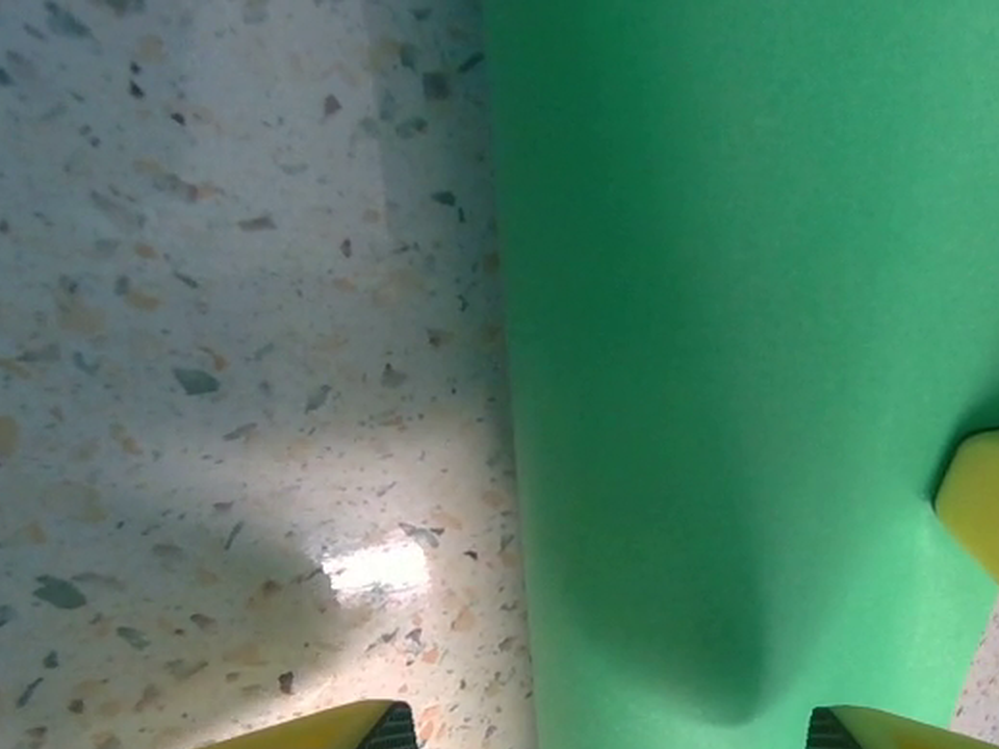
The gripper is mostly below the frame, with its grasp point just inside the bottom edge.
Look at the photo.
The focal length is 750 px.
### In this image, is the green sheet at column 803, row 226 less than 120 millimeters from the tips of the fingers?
Yep

